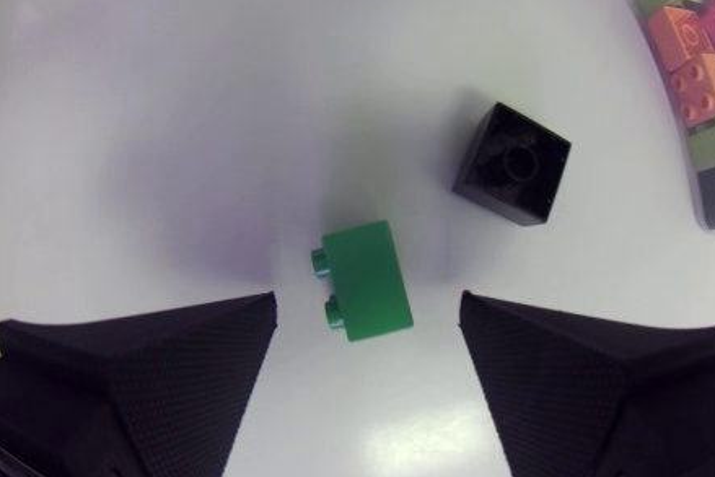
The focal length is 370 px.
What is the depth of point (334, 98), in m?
0.138
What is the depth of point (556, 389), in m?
0.059
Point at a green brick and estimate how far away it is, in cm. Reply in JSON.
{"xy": [367, 305], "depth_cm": 10.0}
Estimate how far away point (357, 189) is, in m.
0.135
